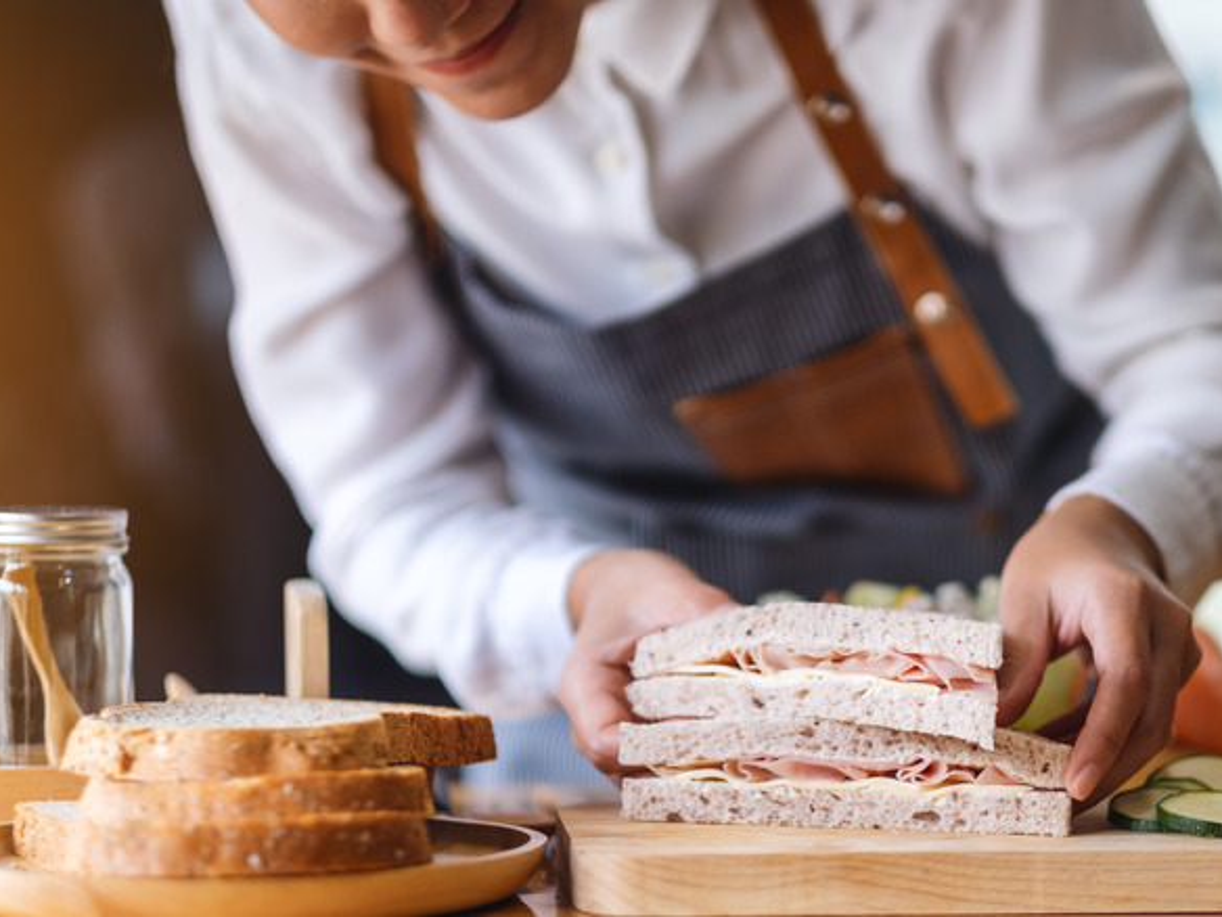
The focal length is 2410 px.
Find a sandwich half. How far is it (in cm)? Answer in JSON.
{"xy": [842, 775], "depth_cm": 72.8}
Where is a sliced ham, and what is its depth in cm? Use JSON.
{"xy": [850, 773], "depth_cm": 72.7}
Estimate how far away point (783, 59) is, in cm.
92.2
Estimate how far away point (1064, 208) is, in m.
0.901
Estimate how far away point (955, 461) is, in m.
1.022
